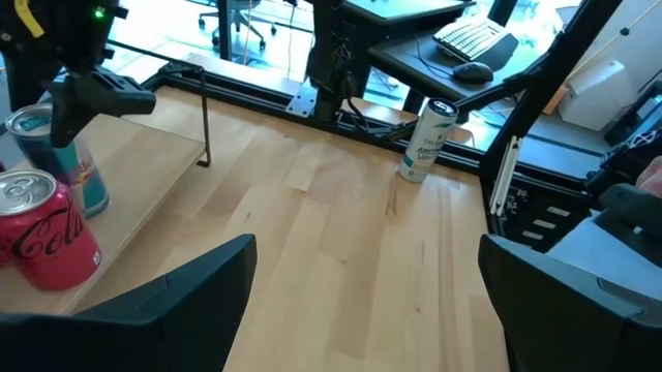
Question: Guess how far the surface at x=192, y=266 is from the lens.
A: 8.0 cm B: 26.9 cm C: 14.6 cm D: 4.3 cm
Answer: A

Question: Taking 140 cm as the threshold, is the surface at x=209, y=20 beyond it from the camera?
A: No B: Yes
Answer: B

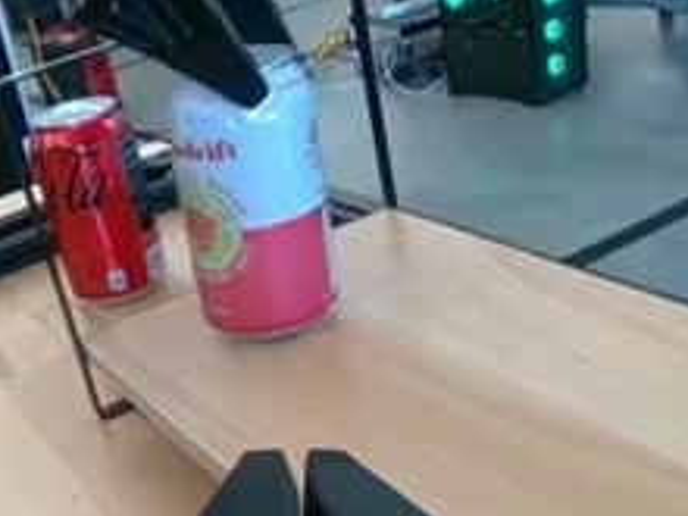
Question: Guess how far the surface at x=433, y=495 is from the lens.
A: 35.0 cm B: 60.9 cm
Answer: A

Question: Taking 890 cm as the threshold, is the surface at x=633, y=98 beyond it from the camera?
A: No B: Yes
Answer: A

